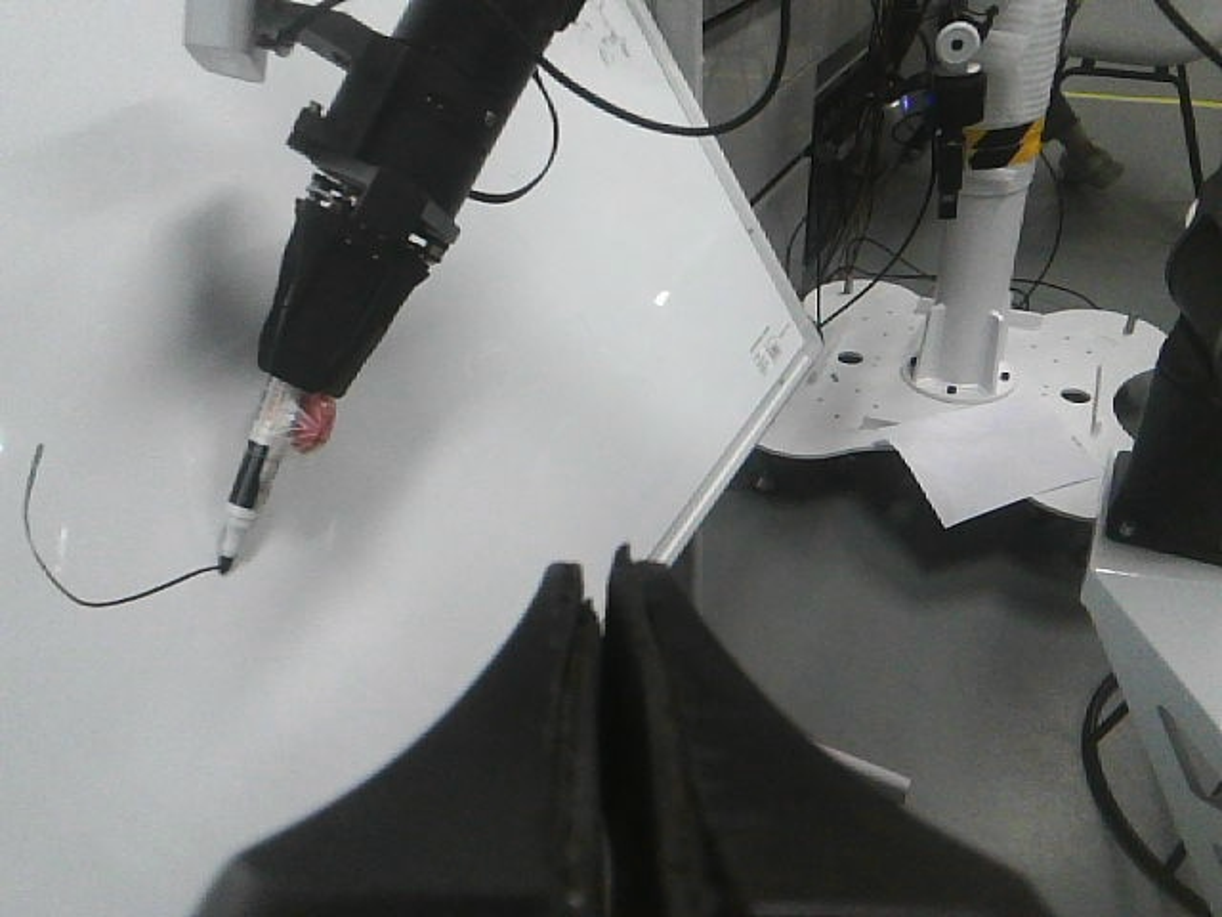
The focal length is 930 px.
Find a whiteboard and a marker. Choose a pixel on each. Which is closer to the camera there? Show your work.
Whiteboard: at (562, 400), depth ≈ 56.6 cm
Marker: at (270, 438), depth ≈ 39.5 cm
Compare the depths: 39.5 < 56.6
Answer: marker
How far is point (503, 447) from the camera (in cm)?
52.4
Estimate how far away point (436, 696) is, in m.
0.460
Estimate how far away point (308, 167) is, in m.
0.477
